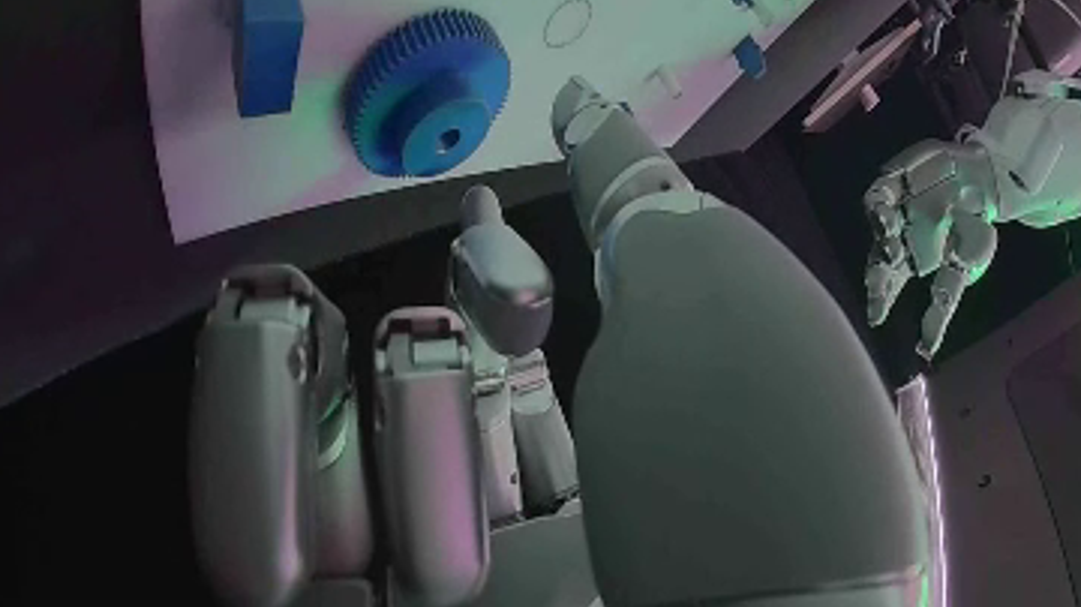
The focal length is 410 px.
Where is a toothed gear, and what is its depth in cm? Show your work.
Location: (424, 94)
Endpoints: (426, 16), (426, 175)
Apparent span = 175 - 16 = 159 px
Actual span ≈ 4.6 cm
Depth = focal length · actual span / apparent span = 410 · 4.6 / 159 = 11.9 cm
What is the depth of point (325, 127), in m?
0.12
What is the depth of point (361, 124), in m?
0.11
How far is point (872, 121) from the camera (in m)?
2.05
